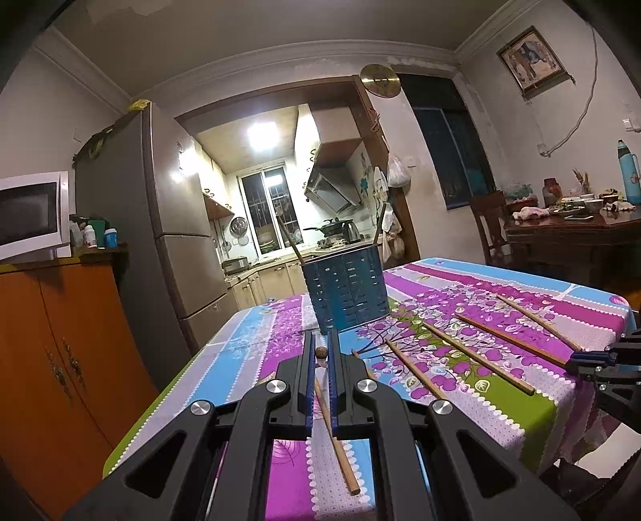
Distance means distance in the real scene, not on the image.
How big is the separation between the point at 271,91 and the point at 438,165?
1460 millimetres

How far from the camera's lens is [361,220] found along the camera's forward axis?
271.6cm

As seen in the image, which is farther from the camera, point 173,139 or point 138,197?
point 173,139

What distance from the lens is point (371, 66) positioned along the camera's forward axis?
1.486 metres

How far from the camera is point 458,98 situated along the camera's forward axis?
5.810 ft

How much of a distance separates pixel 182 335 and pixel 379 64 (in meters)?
2.386

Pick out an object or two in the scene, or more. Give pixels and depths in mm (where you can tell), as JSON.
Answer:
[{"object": "white microwave", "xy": [32, 215]}, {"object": "chopstick", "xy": [341, 457], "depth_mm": 167}, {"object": "orange cabinet", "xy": [60, 361]}, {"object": "tall fridge", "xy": [132, 225], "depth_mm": 838}]

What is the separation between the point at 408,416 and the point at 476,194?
95.73 inches

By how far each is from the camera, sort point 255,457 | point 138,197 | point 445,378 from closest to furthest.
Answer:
point 255,457 < point 445,378 < point 138,197

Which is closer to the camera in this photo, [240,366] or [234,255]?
[240,366]

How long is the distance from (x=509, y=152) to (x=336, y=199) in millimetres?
2042

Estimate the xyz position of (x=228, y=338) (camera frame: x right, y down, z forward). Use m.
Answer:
(-0.239, 0.170, 0.599)

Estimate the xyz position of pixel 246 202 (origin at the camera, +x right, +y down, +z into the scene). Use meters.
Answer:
(-1.160, -1.118, 3.715)

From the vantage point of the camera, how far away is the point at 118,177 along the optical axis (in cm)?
80.8

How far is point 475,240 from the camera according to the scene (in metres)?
1.777

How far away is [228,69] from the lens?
1.375 m

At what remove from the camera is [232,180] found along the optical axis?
3.584 m

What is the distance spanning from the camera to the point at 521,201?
1.528 meters
